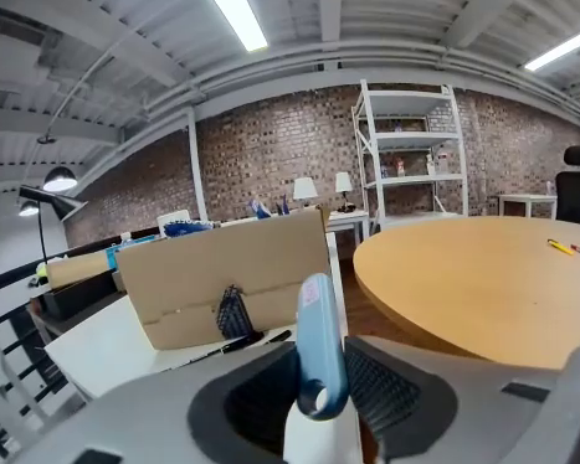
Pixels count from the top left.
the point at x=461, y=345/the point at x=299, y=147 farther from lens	point at x=299, y=147
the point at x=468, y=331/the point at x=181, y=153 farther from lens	point at x=181, y=153
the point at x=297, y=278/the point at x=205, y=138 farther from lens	point at x=205, y=138
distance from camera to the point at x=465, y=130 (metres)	1.72
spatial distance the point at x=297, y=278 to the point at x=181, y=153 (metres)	3.04
